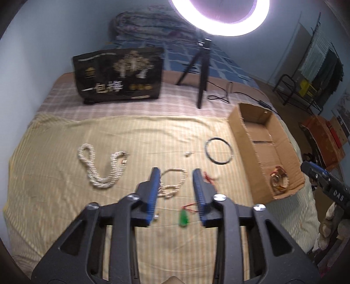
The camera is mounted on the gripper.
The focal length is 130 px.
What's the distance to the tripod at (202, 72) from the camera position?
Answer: The tripod at (202, 72) sits about 340 millimetres away.
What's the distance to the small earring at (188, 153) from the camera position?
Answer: The small earring at (188, 153) sits about 281 millimetres away.
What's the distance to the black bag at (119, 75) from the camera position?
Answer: The black bag at (119, 75) sits about 290 millimetres away.
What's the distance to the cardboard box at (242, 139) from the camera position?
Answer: The cardboard box at (242, 139) sits about 283 millimetres away.
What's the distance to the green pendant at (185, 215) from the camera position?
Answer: The green pendant at (185, 215) sits about 204 millimetres away.
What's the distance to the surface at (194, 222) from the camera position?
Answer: The surface at (194, 222) sits about 200 millimetres away.
